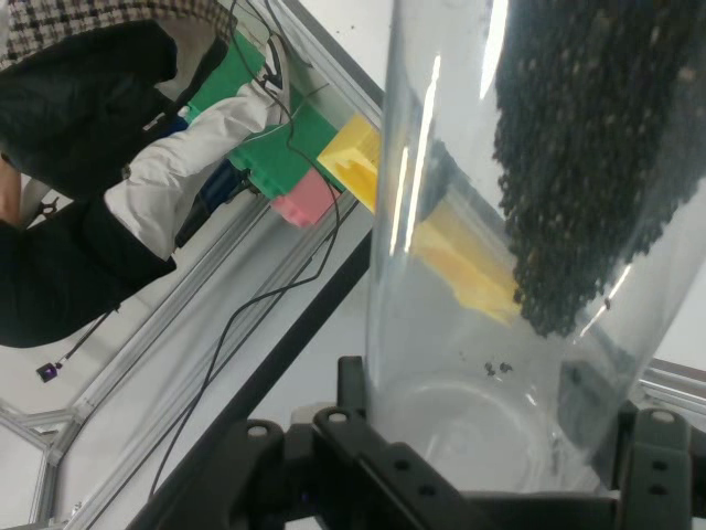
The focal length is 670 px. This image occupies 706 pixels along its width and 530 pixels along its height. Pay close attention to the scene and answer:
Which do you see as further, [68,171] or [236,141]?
[236,141]

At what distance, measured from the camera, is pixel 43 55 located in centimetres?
106.4

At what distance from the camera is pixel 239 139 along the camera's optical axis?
6.939 ft

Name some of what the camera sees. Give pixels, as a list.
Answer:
- clear plastic cup [440, 331]
- black grains [585, 166]

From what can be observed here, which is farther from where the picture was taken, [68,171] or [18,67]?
[68,171]

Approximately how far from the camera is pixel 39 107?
3.542ft

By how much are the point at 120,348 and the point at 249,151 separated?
1933 millimetres

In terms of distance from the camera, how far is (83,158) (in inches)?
47.83

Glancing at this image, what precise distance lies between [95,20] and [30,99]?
0.164 metres

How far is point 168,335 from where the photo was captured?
3344 millimetres

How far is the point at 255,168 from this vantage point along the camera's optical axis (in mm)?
2334

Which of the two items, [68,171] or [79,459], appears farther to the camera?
[79,459]

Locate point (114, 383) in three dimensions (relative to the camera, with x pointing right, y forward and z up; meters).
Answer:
(-1.266, 3.565, -0.629)

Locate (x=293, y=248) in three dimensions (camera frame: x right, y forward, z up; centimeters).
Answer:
(-23.4, 264.1, 6.5)

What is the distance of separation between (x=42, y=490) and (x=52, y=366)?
901 millimetres

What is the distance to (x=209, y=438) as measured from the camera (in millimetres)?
594

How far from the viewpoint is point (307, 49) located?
2.306 ft

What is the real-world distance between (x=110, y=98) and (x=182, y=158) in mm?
997
